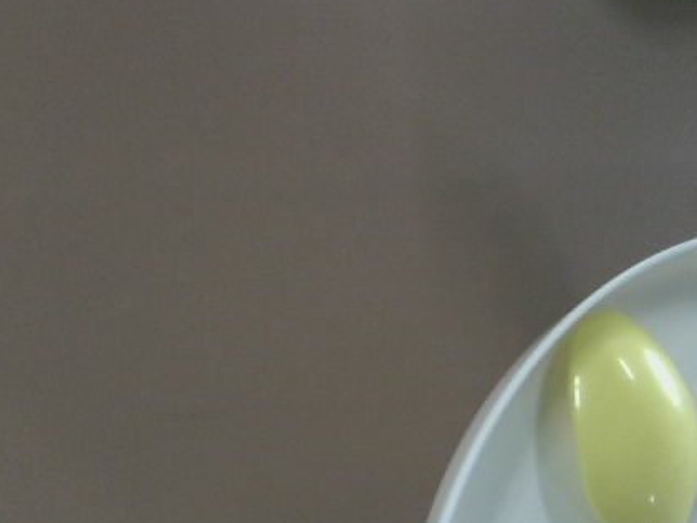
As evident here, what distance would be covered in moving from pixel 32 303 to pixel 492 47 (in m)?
0.177

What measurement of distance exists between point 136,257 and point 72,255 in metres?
0.019

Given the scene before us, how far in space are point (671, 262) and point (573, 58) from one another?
12.2 cm

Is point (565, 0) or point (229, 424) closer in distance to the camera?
point (229, 424)

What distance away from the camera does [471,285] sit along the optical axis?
27.1cm

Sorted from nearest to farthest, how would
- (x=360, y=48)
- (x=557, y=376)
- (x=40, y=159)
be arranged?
(x=557, y=376) → (x=40, y=159) → (x=360, y=48)

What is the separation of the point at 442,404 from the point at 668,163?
126 millimetres

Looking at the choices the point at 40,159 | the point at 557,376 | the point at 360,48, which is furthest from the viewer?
the point at 360,48

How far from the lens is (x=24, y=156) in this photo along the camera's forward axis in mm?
238

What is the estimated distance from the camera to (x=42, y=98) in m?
0.239

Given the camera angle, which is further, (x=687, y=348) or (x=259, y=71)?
(x=259, y=71)

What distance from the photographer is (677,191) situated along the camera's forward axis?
0.957ft

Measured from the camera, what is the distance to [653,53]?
289 millimetres

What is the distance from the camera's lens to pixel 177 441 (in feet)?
0.815

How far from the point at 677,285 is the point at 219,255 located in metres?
0.138

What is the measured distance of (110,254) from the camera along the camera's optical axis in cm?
24.4

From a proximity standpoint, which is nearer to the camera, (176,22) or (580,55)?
(176,22)

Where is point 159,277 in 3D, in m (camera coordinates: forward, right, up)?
(0.247, -0.061, -0.005)

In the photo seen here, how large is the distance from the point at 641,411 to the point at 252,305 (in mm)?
125

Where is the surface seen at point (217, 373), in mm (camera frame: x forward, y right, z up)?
(251, -43, -37)

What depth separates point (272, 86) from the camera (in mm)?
255

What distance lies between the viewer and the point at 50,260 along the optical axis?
0.786 feet

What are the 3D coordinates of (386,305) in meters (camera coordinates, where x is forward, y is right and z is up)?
(0.263, 0.013, -0.015)
